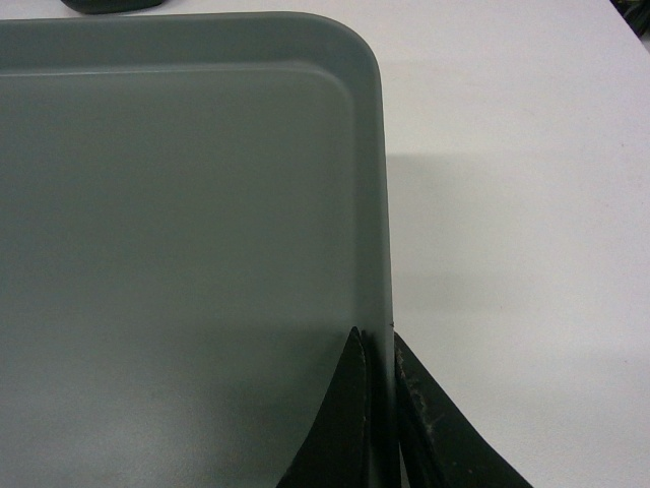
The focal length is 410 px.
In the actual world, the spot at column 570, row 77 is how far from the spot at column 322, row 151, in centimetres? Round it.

25

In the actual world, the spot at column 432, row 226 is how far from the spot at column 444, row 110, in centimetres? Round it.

10

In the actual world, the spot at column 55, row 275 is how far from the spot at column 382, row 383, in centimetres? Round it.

10

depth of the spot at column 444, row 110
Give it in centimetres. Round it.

28

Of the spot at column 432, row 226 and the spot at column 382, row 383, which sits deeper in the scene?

spot at column 432, row 226

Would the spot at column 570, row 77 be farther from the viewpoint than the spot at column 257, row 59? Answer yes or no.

yes

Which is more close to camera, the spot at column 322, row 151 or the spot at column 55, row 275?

spot at column 55, row 275

